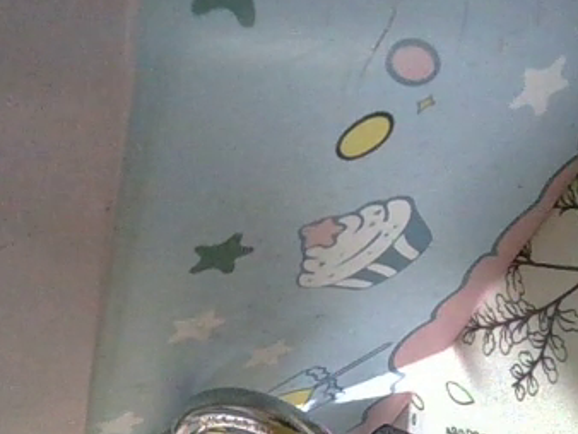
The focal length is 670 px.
* **the surface at (x=371, y=263) depth (from camera):** 8.4 cm
* **distance camera to the surface at (x=247, y=334):** 8.5 cm
* **extra camera distance the surface at (x=199, y=371) compared to the surface at (x=247, y=130):** 2.7 cm
* **depth margin the surface at (x=202, y=347) over the surface at (x=158, y=164):** 2.4 cm
* **the surface at (x=139, y=422) distance from lens:** 8.8 cm
